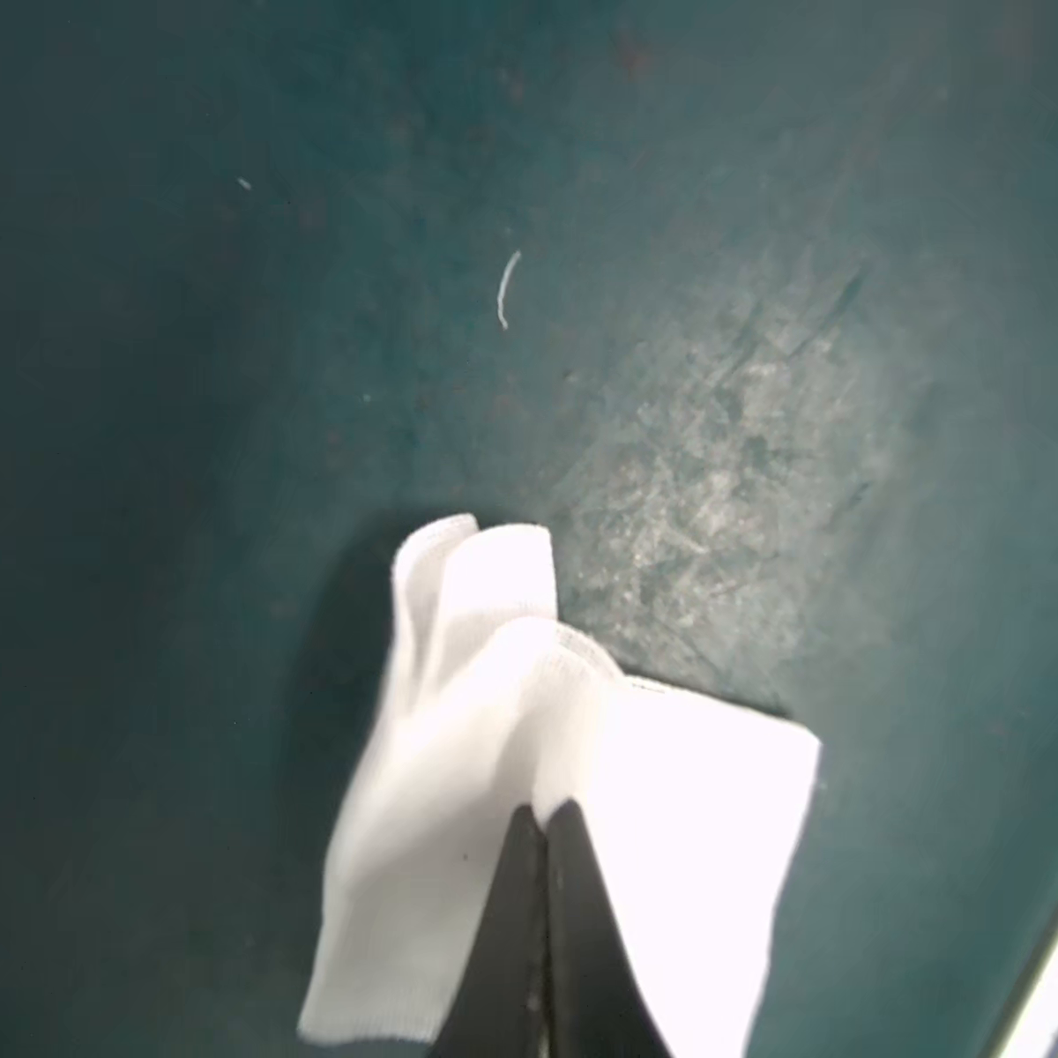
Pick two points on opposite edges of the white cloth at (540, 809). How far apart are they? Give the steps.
True size ≈ 7.9 cm
Edges: (358, 768), (787, 866)
Size in pixels = √((787 - 358)² + (866 - 768)²) = 440 px
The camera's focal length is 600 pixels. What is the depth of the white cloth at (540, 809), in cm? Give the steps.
Distance = focal length × true size / size in pixels = 600 × 7.9 / 440 = 10.8 cm
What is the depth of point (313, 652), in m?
0.095
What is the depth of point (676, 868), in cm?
10.5
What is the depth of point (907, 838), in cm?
11.3
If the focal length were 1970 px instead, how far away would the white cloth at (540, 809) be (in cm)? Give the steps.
Distance = focal length × true size / size in pixels = 1970 × 7.9 / 440 = 35.4 cm
